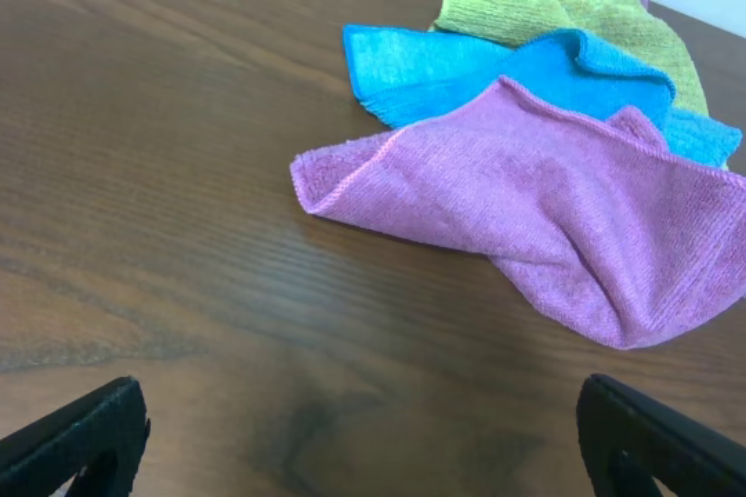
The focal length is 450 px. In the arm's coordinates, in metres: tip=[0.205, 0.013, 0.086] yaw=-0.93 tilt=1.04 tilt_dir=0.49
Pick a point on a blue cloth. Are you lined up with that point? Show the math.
Blue cloth: at (419, 71)
Where the gripper would land, going straight down: (293, 470)
Error right in the image ≈ 0.065 m
Error up in the image ≈ 0.251 m
Image right, in the arm's axes = (cos(yaw), sin(yaw)) = (cos(-0.93), sin(-0.93)) = (0.598, -0.802)
Image up, in the arm's axes = (-sin(yaw), cos(yaw)) = (0.802, 0.598)
Move = error right * image right + error up * image up = 0.065 * (0.598, -0.802) + 0.251 * (0.802, 0.598) = (0.240, 0.098) m
New position = tip + move = (0.205, 0.013) + (0.240, 0.098) = (0.445, 0.111) m
Distance to move = sqrt(0.240^2 + 0.098^2) = 0.259 m
Lined up (within 0.02 m)? 0.259 >= 0.02, so no
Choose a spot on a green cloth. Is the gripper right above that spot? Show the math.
Green cloth: at (600, 20)
Where the gripper would land, going straight down: (293, 470)
Error right in the image ≈ 0.202 m
Error up in the image ≈ 0.310 m
Image right, in the arm's axes = (cos(yaw), sin(yaw)) = (cos(-0.93), sin(-0.93)) = (0.598, -0.802)
Image up, in the arm's axes = (-sin(yaw), cos(yaw)) = (0.802, 0.598)
Move = error right * image right + error up * image up = 0.202 * (0.598, -0.802) + 0.310 * (0.802, 0.598) = (0.369, 0.023) m
New position = tip + move = (0.205, 0.013) + (0.369, 0.023) = (0.574, 0.036) m
Distance to move = sqrt(0.369^2 + 0.023^2) = 0.370 m
Lined up (within 0.02 m)? 0.370 >= 0.02, so no
